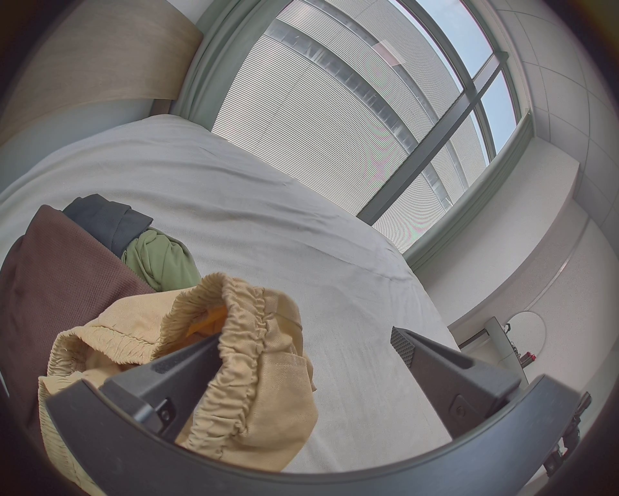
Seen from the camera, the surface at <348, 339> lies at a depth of 12.7in.
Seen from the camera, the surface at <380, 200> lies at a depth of 52.5in.
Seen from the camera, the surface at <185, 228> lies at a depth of 10.3in.
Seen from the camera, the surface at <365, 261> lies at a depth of 27.2in.
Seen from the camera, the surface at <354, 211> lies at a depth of 57.2in.
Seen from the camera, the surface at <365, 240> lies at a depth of 36.6in.
